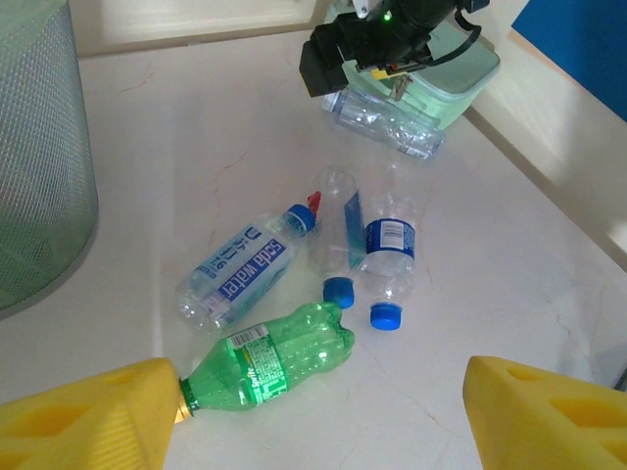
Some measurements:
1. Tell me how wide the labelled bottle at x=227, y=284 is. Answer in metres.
0.057 metres
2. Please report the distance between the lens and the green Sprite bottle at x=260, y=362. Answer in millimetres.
295 millimetres
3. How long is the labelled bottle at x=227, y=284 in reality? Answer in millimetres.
160 millimetres
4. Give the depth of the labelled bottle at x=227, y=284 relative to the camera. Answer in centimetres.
32.3 centimetres
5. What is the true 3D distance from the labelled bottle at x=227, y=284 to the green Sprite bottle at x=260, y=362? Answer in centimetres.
7.0 centimetres
